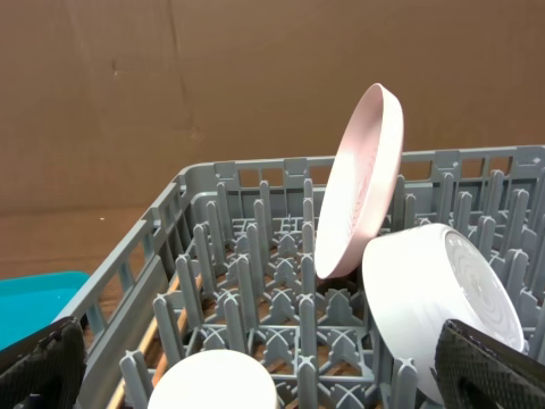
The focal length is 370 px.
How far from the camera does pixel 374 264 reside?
23.4 centimetres

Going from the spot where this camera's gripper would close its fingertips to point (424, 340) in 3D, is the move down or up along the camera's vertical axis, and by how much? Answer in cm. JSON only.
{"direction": "down", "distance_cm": 3.8}

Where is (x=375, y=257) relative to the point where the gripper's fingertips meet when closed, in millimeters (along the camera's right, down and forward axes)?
(69, -1, 143)

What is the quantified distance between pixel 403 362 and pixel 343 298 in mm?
149

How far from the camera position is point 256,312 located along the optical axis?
1.087ft

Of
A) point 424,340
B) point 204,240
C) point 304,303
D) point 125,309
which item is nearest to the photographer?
point 424,340

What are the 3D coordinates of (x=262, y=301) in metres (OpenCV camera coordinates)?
(-0.010, 0.101, 0.382)

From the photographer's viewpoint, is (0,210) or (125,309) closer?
(125,309)

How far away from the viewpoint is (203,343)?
0.31m

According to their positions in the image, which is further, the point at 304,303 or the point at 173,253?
the point at 173,253

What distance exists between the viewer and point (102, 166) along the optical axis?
612mm

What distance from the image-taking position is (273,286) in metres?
0.39

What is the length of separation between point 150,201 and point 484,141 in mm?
553

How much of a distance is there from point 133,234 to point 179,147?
29.0 cm

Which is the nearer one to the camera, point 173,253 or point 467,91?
point 173,253

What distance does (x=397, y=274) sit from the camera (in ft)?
0.72

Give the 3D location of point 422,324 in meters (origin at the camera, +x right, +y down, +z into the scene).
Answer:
(0.081, 0.065, 0.202)

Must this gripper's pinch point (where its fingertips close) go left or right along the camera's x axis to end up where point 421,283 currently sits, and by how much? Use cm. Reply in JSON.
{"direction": "right", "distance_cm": 8.8}

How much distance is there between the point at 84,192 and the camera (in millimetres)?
633

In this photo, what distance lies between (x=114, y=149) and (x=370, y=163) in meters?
0.43

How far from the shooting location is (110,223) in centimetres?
58.9

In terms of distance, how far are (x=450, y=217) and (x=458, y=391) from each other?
41.8 cm

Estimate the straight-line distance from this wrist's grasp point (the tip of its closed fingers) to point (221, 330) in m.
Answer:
0.24

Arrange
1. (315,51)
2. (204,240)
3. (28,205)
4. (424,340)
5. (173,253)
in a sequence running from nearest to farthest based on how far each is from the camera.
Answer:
(424,340)
(204,240)
(173,253)
(315,51)
(28,205)

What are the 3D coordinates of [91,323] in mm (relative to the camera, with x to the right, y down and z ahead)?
(-133, 87, 265)

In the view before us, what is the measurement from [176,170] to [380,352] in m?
0.45

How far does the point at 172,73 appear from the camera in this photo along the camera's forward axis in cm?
54.4
